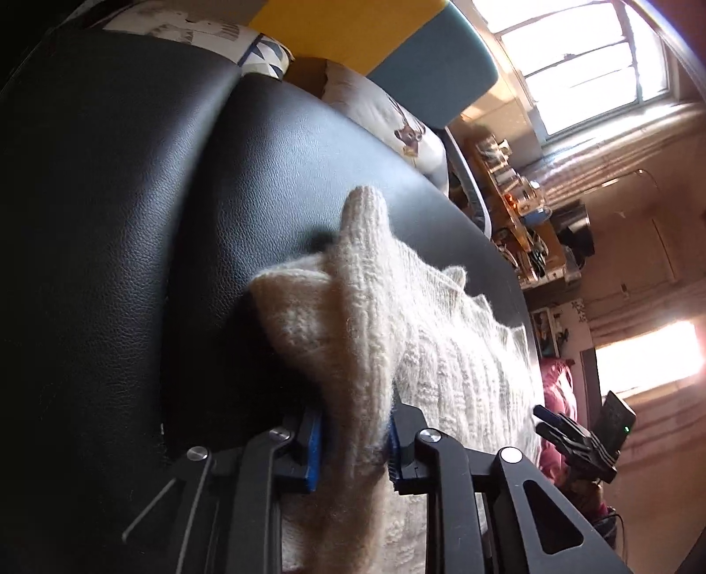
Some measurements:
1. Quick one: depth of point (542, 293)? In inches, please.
93 inches
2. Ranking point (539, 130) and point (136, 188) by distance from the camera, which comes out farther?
Point (539, 130)
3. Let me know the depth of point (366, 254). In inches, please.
5 inches
